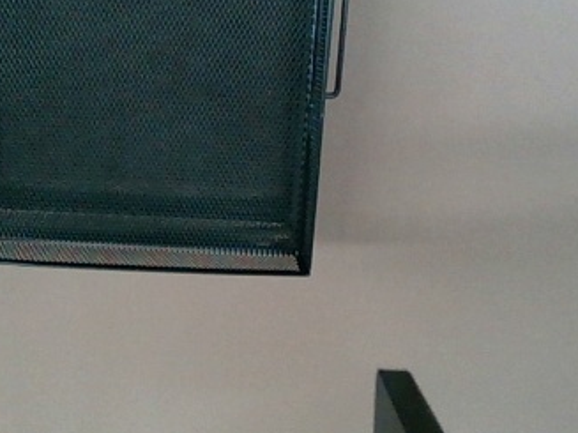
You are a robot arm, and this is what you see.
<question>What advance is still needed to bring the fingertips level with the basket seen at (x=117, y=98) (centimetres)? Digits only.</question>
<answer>37.1</answer>
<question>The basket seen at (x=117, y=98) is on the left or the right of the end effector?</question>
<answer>left</answer>
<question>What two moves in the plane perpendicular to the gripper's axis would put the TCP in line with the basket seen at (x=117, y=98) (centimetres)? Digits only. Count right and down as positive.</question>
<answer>[-6.9, -4.7]</answer>
